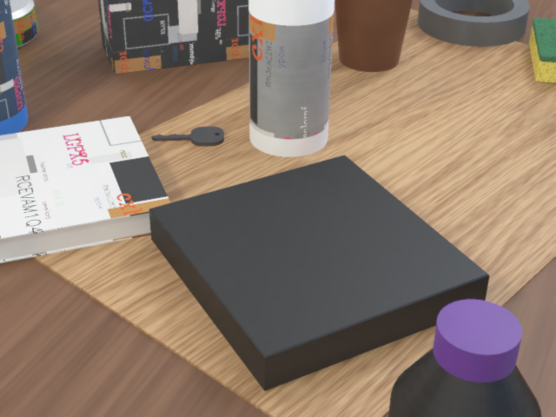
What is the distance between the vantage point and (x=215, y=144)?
69.1 cm

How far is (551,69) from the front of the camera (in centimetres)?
78.1

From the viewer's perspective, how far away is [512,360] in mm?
321

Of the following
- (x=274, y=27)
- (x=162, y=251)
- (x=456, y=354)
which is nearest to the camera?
(x=456, y=354)

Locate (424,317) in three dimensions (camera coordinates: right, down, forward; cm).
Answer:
(8.2, 6.1, 51.2)

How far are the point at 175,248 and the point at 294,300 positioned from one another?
8.9cm

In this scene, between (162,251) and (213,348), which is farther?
(162,251)

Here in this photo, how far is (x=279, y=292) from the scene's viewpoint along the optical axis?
0.506 metres

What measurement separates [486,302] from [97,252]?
0.307 metres

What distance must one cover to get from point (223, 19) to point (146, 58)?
0.249 feet

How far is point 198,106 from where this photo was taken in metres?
0.750

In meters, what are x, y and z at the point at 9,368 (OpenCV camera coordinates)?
(-0.144, 0.086, 0.491)

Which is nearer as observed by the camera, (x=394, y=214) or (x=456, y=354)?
(x=456, y=354)

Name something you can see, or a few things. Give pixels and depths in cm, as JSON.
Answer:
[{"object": "key", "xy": [197, 136], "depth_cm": 69.7}]

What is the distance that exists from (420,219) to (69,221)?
0.718 ft

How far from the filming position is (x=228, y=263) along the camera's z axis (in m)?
0.527

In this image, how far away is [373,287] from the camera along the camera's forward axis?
1.676ft

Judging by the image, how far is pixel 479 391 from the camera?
1.060ft
